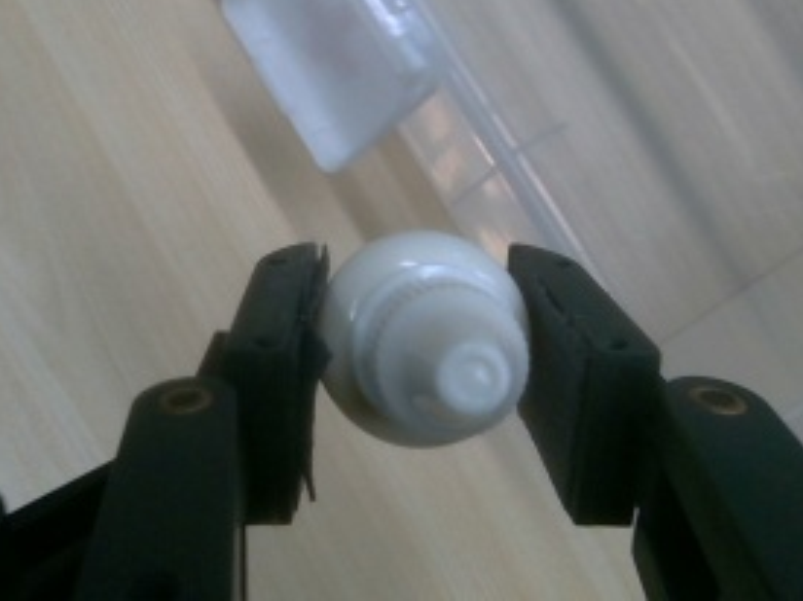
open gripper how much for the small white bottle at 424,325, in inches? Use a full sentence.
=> For the small white bottle at 424,325, the width is 1.1 inches.
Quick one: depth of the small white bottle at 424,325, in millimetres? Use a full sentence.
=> Looking through the camera, the small white bottle at 424,325 is about 78 millimetres away.
